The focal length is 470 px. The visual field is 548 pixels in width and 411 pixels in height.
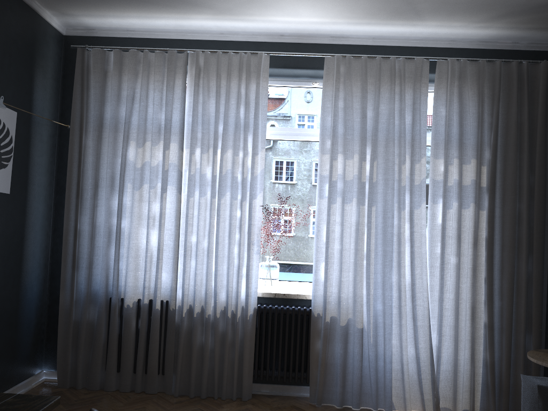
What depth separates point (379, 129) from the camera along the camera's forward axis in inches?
149

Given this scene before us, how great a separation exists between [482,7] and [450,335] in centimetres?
245

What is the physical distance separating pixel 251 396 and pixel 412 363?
4.28 ft

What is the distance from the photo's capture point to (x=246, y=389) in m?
3.72

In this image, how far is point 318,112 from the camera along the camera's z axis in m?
4.21

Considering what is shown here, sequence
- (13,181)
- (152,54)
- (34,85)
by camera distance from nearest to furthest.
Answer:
1. (13,181)
2. (34,85)
3. (152,54)

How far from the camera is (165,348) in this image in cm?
381

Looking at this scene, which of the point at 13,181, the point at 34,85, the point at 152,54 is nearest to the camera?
the point at 13,181

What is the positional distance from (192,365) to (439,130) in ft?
8.86

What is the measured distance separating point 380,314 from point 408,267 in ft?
1.41

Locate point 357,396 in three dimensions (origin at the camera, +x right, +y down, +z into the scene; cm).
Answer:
(64, 142, 366)

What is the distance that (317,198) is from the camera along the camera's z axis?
380 cm

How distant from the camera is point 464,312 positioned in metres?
3.68

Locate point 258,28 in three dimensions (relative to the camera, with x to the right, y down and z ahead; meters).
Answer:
(-0.13, -1.52, 3.89)

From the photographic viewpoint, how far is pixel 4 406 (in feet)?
5.18

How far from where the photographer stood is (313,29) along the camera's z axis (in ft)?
12.7

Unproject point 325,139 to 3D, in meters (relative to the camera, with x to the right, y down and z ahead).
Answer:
(0.41, -0.59, 3.80)

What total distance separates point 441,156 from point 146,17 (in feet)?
8.52

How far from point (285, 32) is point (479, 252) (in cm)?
237

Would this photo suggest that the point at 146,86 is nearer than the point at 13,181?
No

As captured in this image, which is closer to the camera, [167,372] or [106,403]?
[106,403]

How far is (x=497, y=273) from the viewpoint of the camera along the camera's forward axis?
371cm
